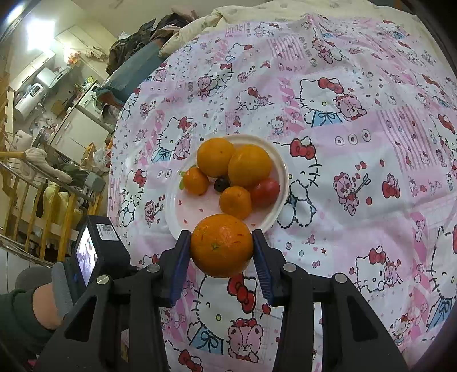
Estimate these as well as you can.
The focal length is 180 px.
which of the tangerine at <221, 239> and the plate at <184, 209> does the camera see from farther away The plate.
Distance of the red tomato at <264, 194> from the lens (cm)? Around 21.0 centimeters.
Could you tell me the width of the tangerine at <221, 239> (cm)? Around 3.9 centimeters.
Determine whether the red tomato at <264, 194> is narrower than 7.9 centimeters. Yes.
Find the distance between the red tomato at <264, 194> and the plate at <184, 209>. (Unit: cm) Around 13.7 centimeters.
